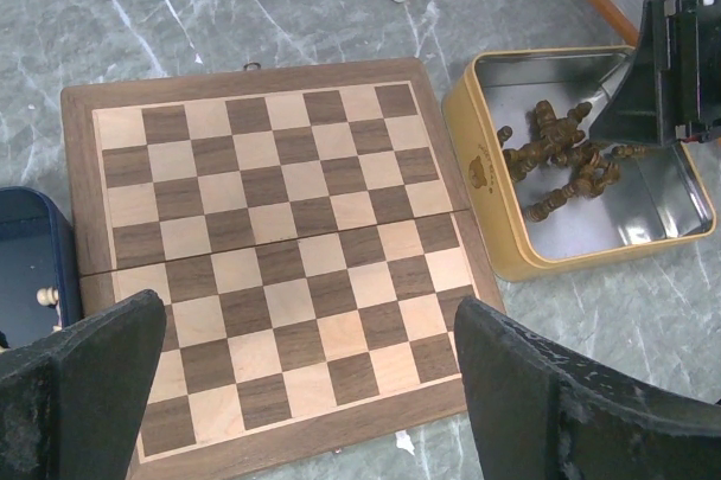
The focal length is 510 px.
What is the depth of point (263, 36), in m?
0.446
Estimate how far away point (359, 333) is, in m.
0.357
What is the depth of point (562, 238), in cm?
44.2
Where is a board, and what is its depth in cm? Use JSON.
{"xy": [268, 183], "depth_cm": 37.7}
